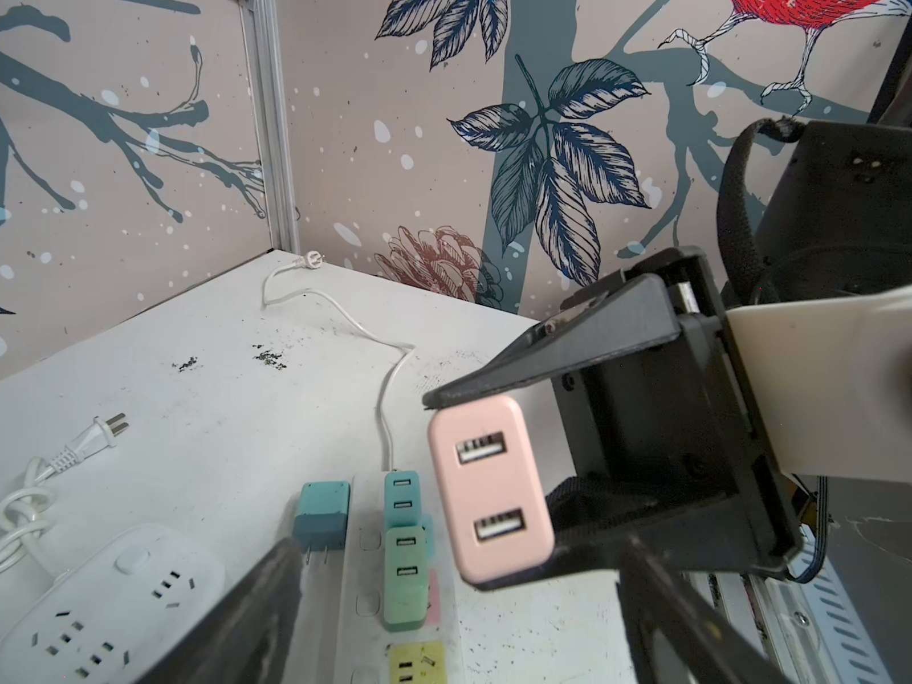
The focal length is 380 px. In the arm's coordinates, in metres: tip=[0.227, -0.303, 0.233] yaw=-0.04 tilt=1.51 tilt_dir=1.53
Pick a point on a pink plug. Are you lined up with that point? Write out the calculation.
Pink plug: at (491, 492)
Spot straight below the gripper: (454, 556)
Error right in the picture ≈ 0.008 m
Error up in the picture ≈ 0.007 m
Picture right, in the arm's axes = (cos(yaw), sin(yaw)) = (cos(-0.04), sin(-0.04)) = (0.999, -0.040)
Picture up, in the arm's axes = (-sin(yaw), cos(yaw)) = (0.040, 0.999)
Move = error right · picture right + error up · picture up = 0.008 · (0.999, -0.040) + 0.007 · (0.040, 0.999) = (0.008, 0.007) m
Goal = tip + move = (0.227, -0.303) + (0.008, 0.007) = (0.235, -0.296) m
Distance to move = √(0.008² + 0.007²) = 0.011 m
Lined up (within 0.02 m)? 0.011 < 0.02, so yes
